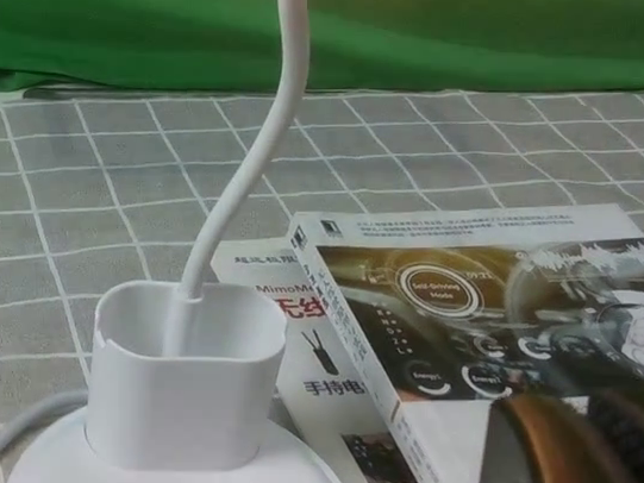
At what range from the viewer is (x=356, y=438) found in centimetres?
47.9

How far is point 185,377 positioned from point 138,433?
0.107 ft

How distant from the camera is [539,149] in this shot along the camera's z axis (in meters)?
0.714

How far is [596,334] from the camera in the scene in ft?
1.733

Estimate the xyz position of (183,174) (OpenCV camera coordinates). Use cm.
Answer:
(-8.6, -4.2, 66.7)

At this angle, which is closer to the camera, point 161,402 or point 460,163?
point 161,402

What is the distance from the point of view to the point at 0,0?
2.221 ft

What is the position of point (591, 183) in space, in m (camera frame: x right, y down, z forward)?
(0.163, -0.036, 0.690)

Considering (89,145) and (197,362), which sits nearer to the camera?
(197,362)

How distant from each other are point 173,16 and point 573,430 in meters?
0.640

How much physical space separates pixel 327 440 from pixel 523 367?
9.4 cm

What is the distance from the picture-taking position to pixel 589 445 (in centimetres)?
10.7

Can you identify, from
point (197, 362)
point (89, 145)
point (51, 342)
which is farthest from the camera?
point (89, 145)

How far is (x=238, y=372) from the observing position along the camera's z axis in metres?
0.386

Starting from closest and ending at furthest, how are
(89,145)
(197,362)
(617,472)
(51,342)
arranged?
(617,472)
(197,362)
(51,342)
(89,145)

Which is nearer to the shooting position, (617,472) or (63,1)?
(617,472)

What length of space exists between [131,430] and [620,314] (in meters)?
0.264

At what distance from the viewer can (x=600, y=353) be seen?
517 millimetres

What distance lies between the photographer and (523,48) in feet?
2.539

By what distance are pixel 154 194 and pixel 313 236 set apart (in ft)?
0.445

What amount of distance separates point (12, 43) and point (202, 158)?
0.154m

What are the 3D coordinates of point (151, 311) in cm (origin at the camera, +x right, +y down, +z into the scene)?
(-6.4, 2.6, 40.0)

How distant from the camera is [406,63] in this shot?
29.00 inches
